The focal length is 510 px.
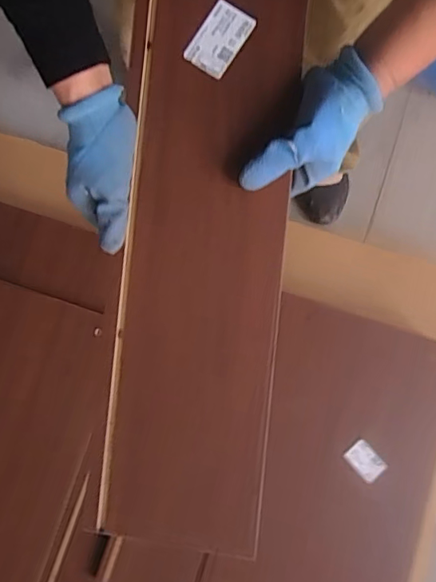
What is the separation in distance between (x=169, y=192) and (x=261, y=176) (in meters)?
0.086

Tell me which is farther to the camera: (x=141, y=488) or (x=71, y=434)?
(x=71, y=434)

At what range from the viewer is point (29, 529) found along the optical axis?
3.011 feet

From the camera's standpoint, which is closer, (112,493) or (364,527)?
(112,493)

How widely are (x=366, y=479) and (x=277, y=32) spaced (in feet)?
2.411

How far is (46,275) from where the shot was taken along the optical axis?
38.39 inches

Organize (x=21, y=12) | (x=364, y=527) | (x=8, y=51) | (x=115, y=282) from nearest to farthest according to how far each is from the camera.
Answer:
(x=21, y=12) → (x=364, y=527) → (x=115, y=282) → (x=8, y=51)

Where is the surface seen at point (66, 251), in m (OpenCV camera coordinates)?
(-0.295, -0.082, 1.005)

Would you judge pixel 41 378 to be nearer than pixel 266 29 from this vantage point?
No

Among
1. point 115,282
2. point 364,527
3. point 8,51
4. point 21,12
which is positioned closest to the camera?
point 21,12

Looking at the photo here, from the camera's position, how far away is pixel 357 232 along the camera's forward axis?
110.0cm

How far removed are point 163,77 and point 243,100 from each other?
0.079 metres

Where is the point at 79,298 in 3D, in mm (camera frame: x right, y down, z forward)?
(-260, 9, 973)

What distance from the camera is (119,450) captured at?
1.572ft

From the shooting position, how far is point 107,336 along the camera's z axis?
0.961 metres

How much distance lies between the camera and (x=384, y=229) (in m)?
1.101

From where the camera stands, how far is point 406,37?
0.374m

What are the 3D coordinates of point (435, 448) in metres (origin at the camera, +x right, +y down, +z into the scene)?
(0.370, 0.263, 0.895)

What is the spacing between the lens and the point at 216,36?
44.4 centimetres

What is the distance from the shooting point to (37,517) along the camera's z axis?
36.25 inches

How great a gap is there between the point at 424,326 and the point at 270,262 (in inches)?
26.44

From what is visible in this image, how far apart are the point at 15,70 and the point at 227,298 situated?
4.101 ft

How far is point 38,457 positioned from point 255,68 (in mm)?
768
